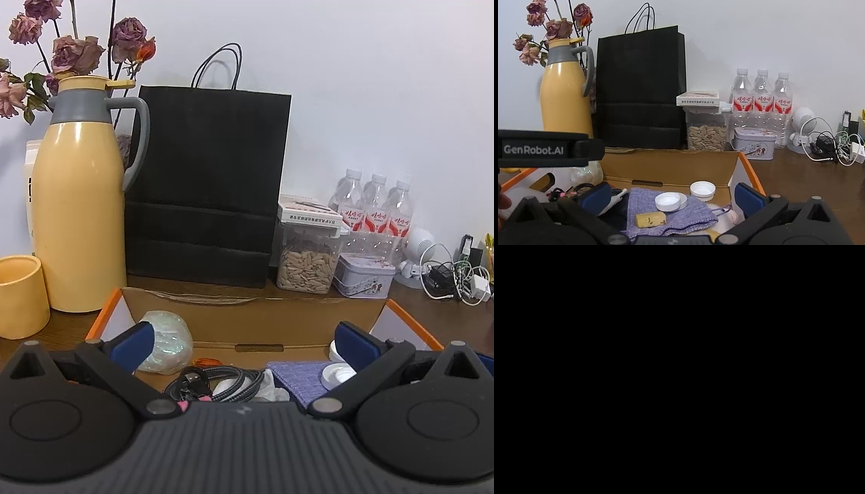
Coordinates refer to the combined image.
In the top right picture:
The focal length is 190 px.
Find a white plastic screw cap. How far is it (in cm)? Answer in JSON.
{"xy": [670, 202], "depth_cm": 21.1}
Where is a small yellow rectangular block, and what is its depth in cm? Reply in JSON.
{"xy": [650, 220], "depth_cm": 18.4}
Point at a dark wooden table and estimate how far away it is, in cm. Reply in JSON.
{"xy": [800, 184], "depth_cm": 31.3}
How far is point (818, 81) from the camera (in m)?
0.453
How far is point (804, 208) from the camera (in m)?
0.068
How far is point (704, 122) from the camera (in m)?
0.454
